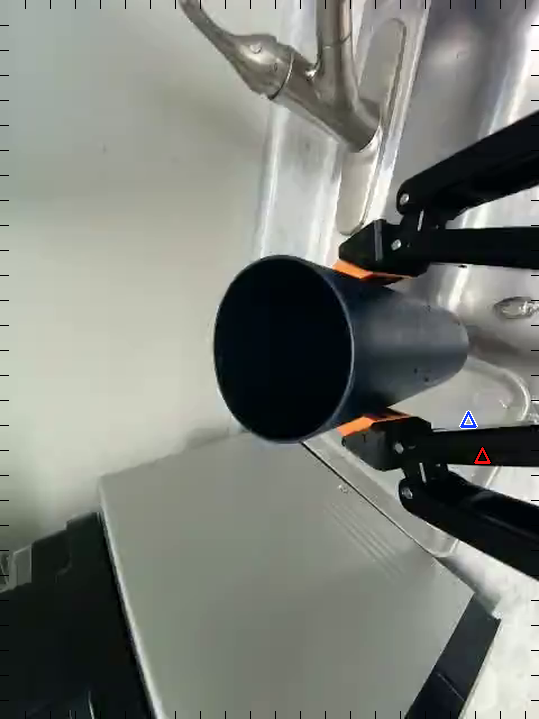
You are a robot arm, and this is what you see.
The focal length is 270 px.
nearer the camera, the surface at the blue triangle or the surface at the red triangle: The surface at the red triangle
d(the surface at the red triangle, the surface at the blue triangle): 254 millimetres
